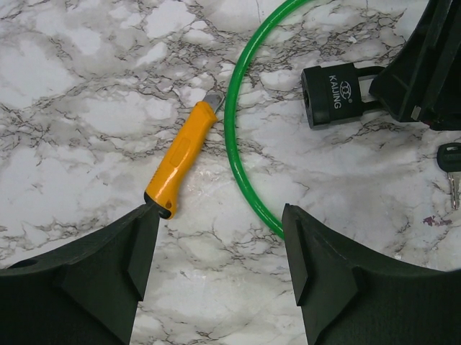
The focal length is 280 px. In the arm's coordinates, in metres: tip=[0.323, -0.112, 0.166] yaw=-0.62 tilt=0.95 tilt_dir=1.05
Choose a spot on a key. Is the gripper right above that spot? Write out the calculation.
Key: at (449, 154)
Where the gripper would land: (246, 203)
Error right in the picture ≈ 0.195 m
Error up in the picture ≈ 0.048 m
Picture right, in the arm's axes = (cos(yaw), sin(yaw)) = (cos(-0.62), sin(-0.62)) = (0.814, -0.581)
Picture up, in the arm's axes = (-sin(yaw), cos(yaw)) = (0.581, 0.814)
Move = error right · picture right + error up · picture up = 0.195 · (0.814, -0.581) + 0.048 · (0.581, 0.814) = (0.187, -0.074) m
Goal = tip + move = (0.323, -0.112) + (0.187, -0.074) = (0.510, -0.186) m
Distance to move = √(0.187² + (-0.074)²) = 0.201 m
Lined up (within 0.02 m)? 0.201 ≥ 0.02, so no
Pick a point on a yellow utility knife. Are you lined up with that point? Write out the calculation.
Yellow utility knife: at (162, 190)
Where the gripper would land: (246, 203)
Error right in the picture ≈ -0.083 m
Error up in the picture ≈ 0.013 m
Picture right, in the arm's axes = (cos(yaw), sin(yaw)) = (cos(-0.62), sin(-0.62)) = (0.814, -0.581)
Picture up, in the arm's axes = (-sin(yaw), cos(yaw)) = (0.581, 0.814)
Move = error right · picture right + error up · picture up = -0.083 · (0.814, -0.581) + 0.013 · (0.581, 0.814) = (-0.060, 0.059) m
Goal = tip + move = (0.323, -0.112) + (-0.060, 0.059) = (0.263, -0.053) m
Distance to move = √((-0.060)² + 0.059²) = 0.084 m
Lined up (within 0.02 m)? 0.084 ≥ 0.02, so no
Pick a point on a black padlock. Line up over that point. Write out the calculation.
Black padlock: at (332, 93)
Where the gripper would land: (246, 203)
Error right in the picture ≈ 0.084 m
Error up in the picture ≈ 0.103 m
Picture right, in the arm's axes = (cos(yaw), sin(yaw)) = (cos(-0.62), sin(-0.62)) = (0.814, -0.581)
Picture up, in the arm's axes = (-sin(yaw), cos(yaw)) = (0.581, 0.814)
Move = error right · picture right + error up · picture up = 0.084 · (0.814, -0.581) + 0.103 · (0.581, 0.814) = (0.128, 0.035) m
Goal = tip + move = (0.323, -0.112) + (0.128, 0.035) = (0.451, -0.077) m
Distance to move = √(0.128² + 0.035²) = 0.133 m
Lined up before the move (within 0.02 m)? 0.133 ≥ 0.02, so no
